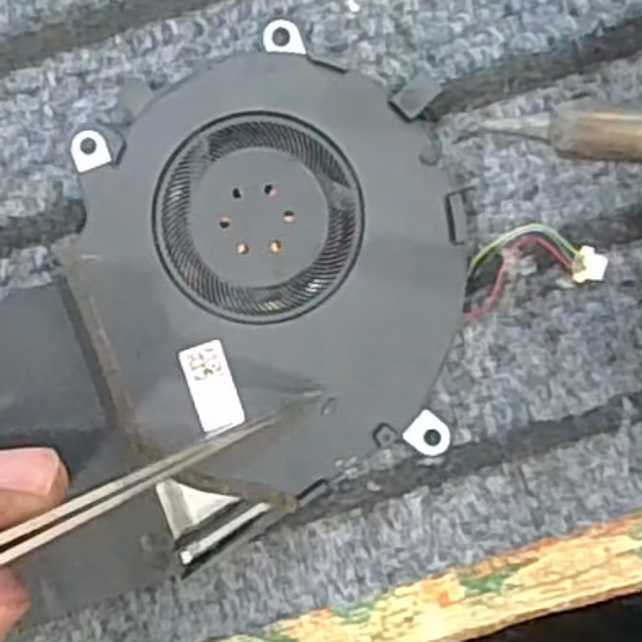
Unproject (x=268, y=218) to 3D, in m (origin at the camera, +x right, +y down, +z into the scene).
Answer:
(-0.010, -0.020, 0.185)

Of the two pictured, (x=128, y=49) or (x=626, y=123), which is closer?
(x=626, y=123)

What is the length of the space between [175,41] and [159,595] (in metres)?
0.11

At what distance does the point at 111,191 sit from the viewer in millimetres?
182

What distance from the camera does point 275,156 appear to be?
183 mm

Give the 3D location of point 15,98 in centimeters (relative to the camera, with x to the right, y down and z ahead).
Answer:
(-6.1, -4.5, 18.9)

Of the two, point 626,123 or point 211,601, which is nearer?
point 626,123

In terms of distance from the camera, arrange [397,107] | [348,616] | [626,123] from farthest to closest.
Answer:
[348,616], [397,107], [626,123]

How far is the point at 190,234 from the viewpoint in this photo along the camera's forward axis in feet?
0.60

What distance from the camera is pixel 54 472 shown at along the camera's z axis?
0.14 metres

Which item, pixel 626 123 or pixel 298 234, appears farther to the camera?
pixel 298 234

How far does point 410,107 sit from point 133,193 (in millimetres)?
55

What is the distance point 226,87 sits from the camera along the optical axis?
182mm

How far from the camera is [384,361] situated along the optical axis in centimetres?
18.8

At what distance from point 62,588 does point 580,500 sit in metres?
0.11

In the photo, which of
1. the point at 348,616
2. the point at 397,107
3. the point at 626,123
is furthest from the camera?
the point at 348,616

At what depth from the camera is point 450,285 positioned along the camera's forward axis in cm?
18.6

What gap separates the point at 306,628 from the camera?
20.6cm

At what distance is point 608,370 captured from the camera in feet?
0.65

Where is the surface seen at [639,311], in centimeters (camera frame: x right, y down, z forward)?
(6.3, -0.2, 19.6)

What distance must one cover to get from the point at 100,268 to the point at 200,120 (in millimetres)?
34

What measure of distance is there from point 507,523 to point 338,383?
0.151ft

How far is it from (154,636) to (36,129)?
0.349ft
